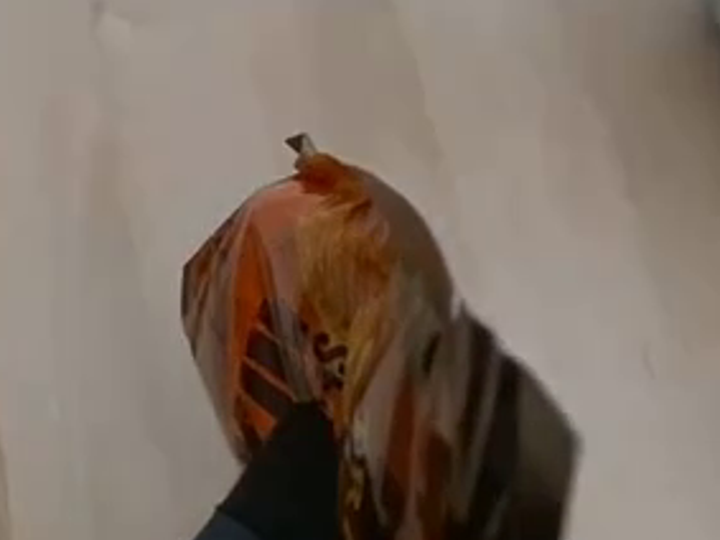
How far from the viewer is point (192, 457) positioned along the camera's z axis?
0.223m

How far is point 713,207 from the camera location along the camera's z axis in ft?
0.812

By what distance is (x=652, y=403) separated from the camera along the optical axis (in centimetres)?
23.1

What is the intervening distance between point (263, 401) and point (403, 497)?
1.82 inches

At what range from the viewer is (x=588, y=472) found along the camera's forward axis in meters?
0.225

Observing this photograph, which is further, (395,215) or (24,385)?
(24,385)

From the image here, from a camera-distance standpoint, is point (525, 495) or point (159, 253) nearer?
point (525, 495)

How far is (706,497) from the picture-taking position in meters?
0.224

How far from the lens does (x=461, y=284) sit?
0.782ft

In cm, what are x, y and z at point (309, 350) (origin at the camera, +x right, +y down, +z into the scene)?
(-0.7, 1.1, 11.1)

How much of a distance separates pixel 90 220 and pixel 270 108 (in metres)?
0.065

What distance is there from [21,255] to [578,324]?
0.530ft

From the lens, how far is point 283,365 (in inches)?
4.54

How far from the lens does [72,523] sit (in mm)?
216

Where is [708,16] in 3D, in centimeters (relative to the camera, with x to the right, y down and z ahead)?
(10.2, -7.5, 26.5)

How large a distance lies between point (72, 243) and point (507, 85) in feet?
0.454

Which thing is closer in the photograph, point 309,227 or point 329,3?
point 309,227
